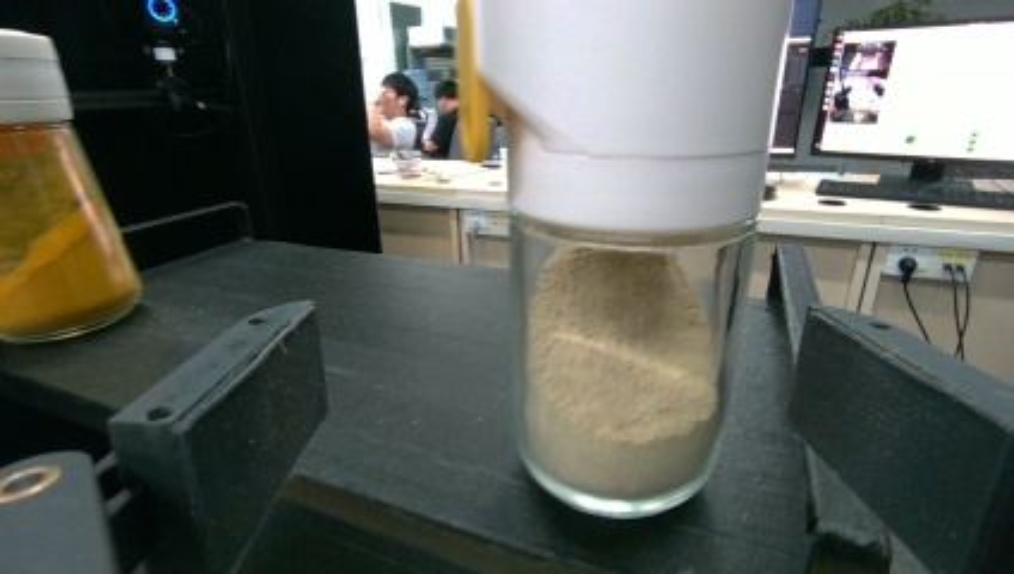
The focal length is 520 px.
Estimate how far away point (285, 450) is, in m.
0.081
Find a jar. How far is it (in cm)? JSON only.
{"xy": [68, 273], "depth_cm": 23.2}
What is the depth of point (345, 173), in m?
1.507
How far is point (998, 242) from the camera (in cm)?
122.8
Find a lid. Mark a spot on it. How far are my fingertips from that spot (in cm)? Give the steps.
Where the fingertips would meet: at (547, 327), depth: about 11.2 cm
Lid: at (32, 87), depth: about 21.2 cm
Forward = object depth - fingertip depth = 21.2 - 11.2 = 10.0 cm
Right of the fingertips: about -20.3 cm
Down from the fingertips: about -9.1 cm
Straight-line distance = sqrt(forward^2 + right^2 + down^2) = sqrt(10.0^2 + (-20.3)^2 + (-9.1)^2) = 24.4 cm
